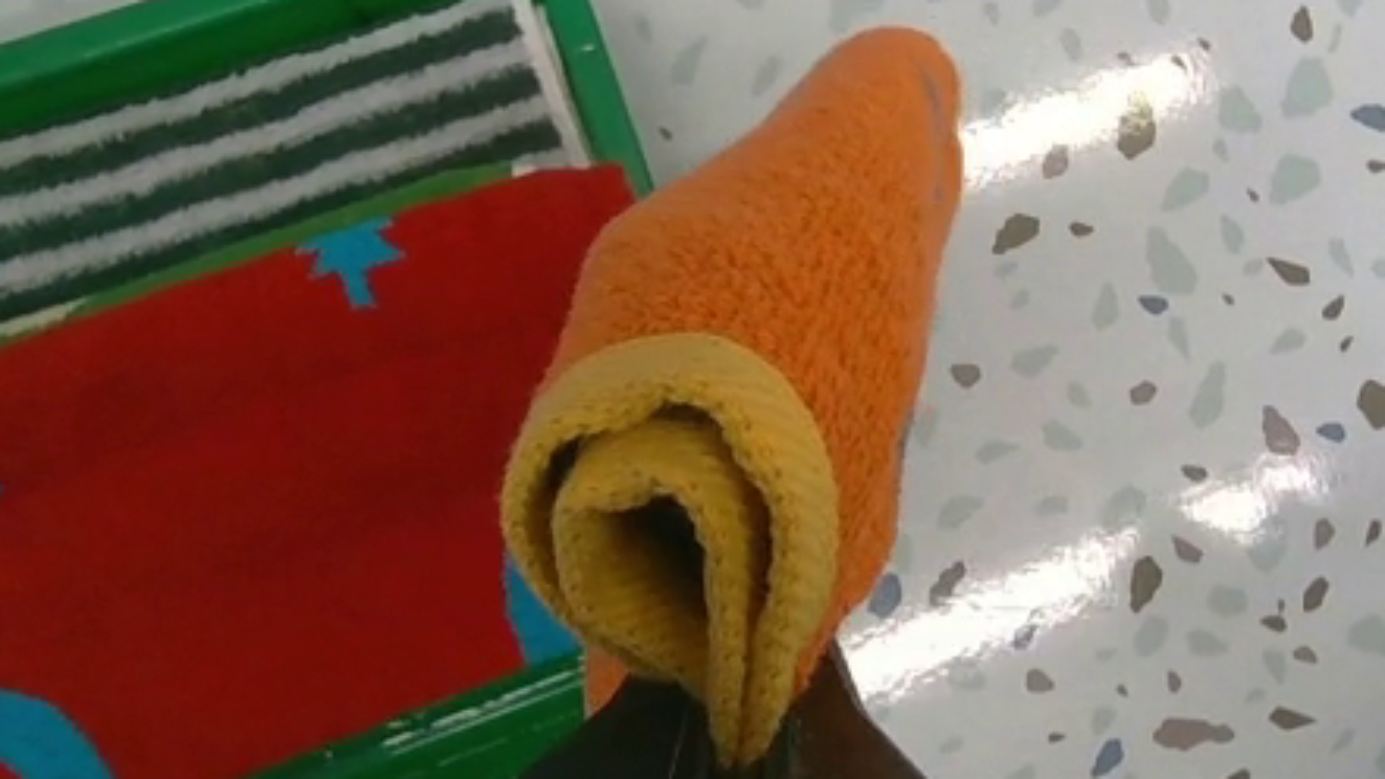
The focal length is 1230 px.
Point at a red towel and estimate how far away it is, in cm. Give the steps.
Location: (133, 554)
Opposite edges: (136, 302), (287, 759)
Size in the image = sqrt((287 - 136)^2 + (759 - 302)^2) = 481 px
True size ≈ 12.5 cm
Depth = focal length * true size / size in the image = 1230 * 12.5 / 481 = 32.0 cm
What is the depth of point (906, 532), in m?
0.43
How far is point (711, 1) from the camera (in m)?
0.41
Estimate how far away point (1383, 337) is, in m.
0.45
